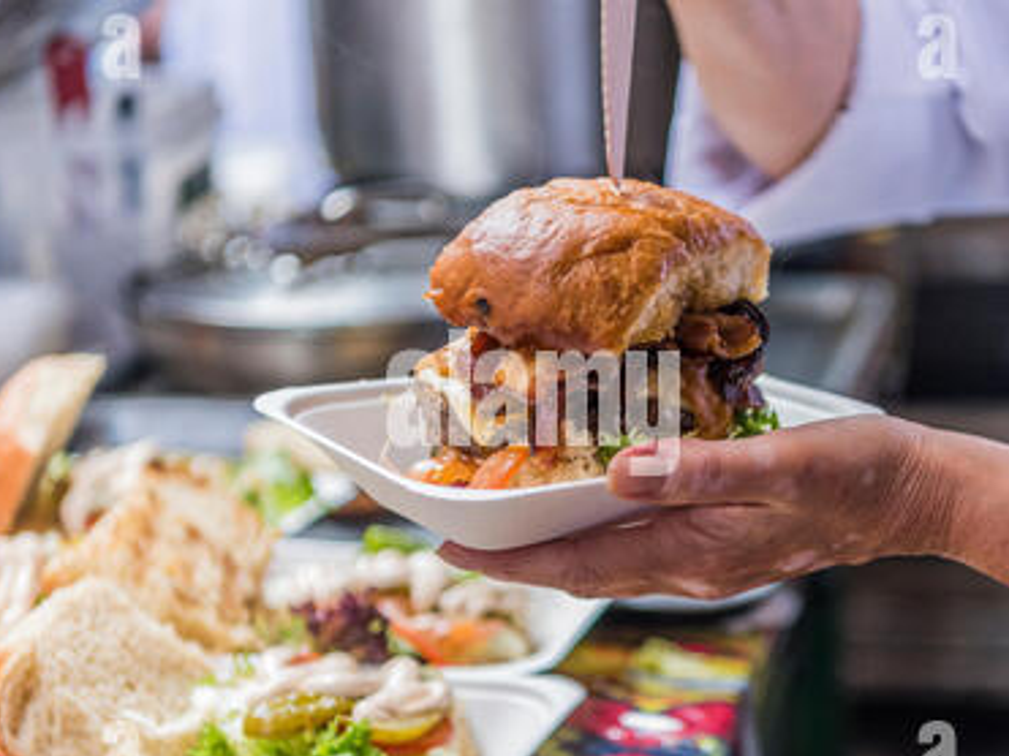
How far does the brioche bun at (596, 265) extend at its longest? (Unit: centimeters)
10.6cm.
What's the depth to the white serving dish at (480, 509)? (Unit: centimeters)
That's 64.6cm.
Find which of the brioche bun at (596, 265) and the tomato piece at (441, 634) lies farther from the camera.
the tomato piece
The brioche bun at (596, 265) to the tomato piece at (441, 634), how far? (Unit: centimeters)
Approximately 28.6cm.
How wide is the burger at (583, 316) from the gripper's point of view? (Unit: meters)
About 0.120m across.
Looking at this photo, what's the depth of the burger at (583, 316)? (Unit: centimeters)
That's 64.0cm.
